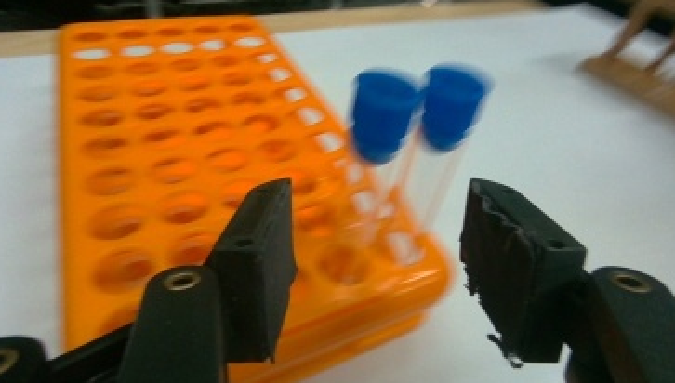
[INFO] depth of the surface at (10, 90): 275 millimetres
[INFO] further back: the surface at (60, 49) or the surface at (331, 251): The surface at (60, 49)
[INFO] further back: the surface at (547, 43) or the surface at (108, 131): The surface at (547, 43)
